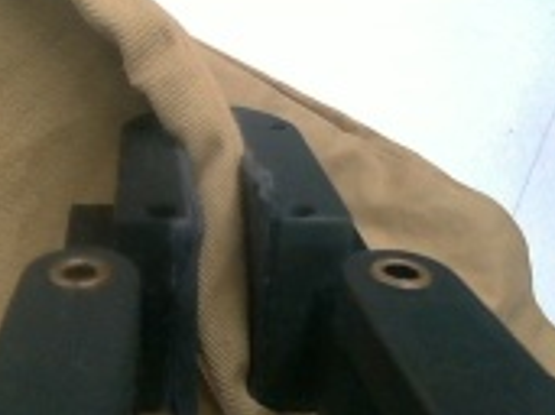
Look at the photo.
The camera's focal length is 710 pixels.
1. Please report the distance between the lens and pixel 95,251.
Roughly 8.2 centimetres
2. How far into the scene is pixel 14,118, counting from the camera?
Roughly 14.8 centimetres
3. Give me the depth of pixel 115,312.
Roughly 7.2 centimetres
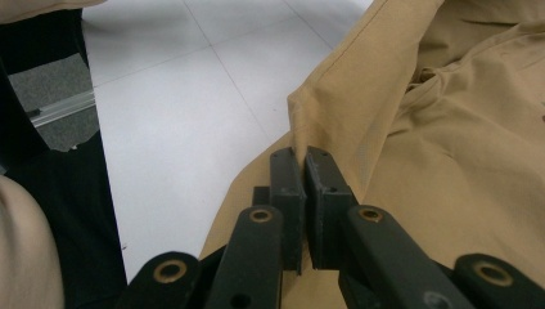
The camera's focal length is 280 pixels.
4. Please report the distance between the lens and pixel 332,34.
Roughly 25.8 centimetres
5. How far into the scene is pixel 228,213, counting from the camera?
Roughly 16.8 centimetres
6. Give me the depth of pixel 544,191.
Roughly 15.0 centimetres
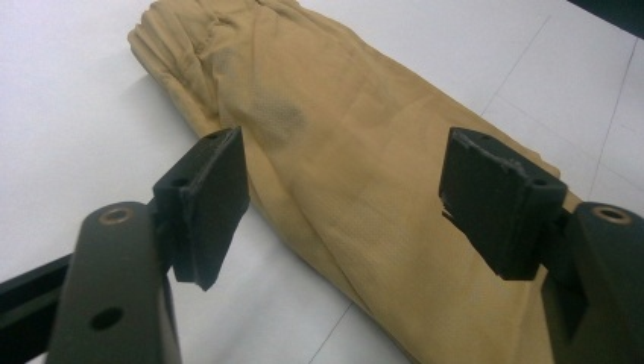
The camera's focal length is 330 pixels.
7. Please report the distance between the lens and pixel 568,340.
Roughly 6.3 centimetres
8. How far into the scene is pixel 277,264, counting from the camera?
Roughly 16.1 centimetres
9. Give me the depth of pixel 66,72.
Roughly 19.1 centimetres
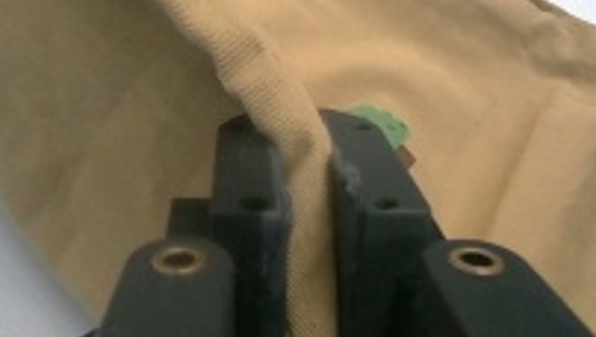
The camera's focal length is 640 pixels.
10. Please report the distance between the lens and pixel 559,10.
Roughly 28.5 centimetres
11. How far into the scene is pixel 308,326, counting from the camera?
Roughly 9.5 centimetres
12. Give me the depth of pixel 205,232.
Roughly 9.3 centimetres
